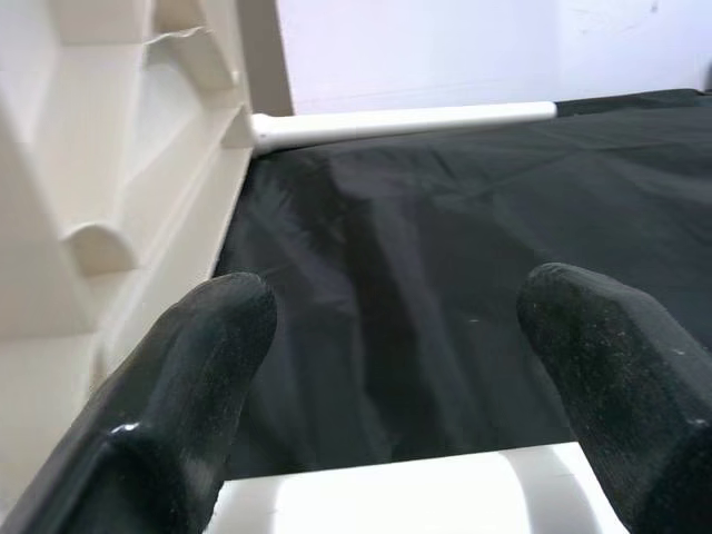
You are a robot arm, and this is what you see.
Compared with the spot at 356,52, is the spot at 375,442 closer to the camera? yep
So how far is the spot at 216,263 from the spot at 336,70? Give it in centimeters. 41.4
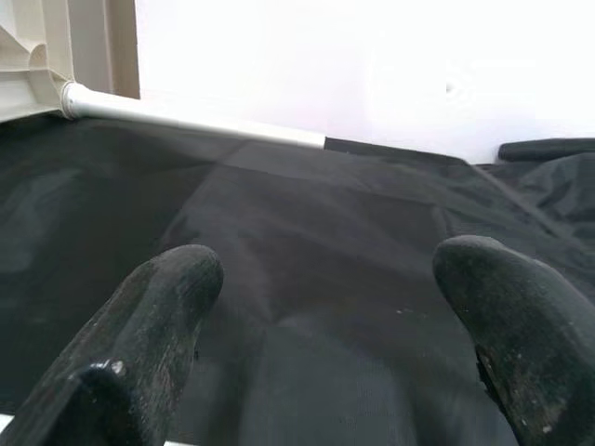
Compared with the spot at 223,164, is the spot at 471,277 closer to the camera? yep
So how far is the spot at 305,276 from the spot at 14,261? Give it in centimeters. 18.4
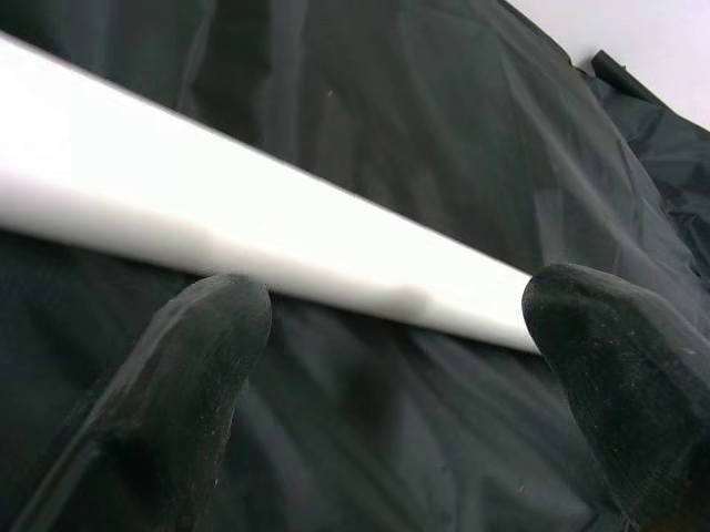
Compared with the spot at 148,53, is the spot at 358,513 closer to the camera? yep
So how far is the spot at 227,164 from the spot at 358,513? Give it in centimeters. 10.2
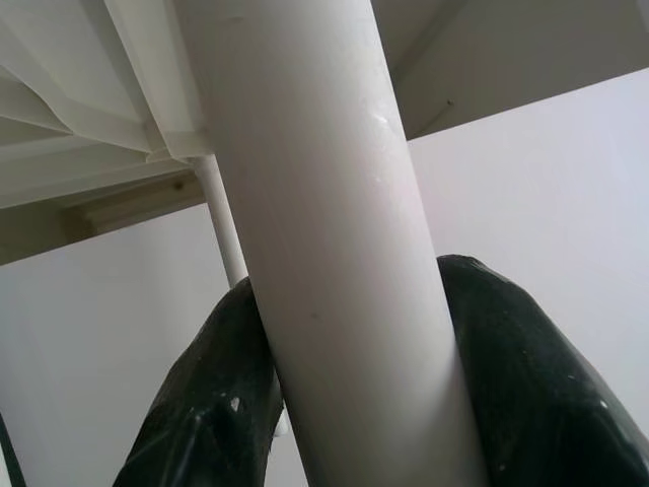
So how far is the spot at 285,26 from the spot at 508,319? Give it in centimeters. 5.6
